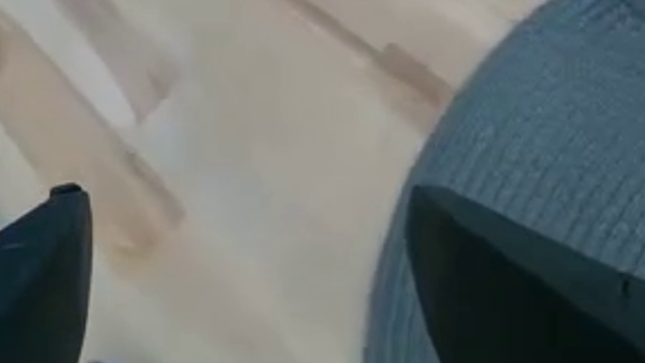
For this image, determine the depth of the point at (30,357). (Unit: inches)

From the lens, the point at (30,357) is about 3.0 in away.

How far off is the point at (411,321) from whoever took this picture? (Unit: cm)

Measured from the camera, the point at (411,321) is 28.5 cm away.

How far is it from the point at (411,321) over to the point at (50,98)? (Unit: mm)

The straight-line distance between the point at (411,321) and the point at (50,98) is 202 mm.

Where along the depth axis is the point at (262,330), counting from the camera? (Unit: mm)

The point at (262,330) has a depth from the camera of 300 mm.

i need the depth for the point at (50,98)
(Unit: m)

The point at (50,98) sits 0.352 m from the camera.

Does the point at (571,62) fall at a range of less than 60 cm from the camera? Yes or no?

Yes

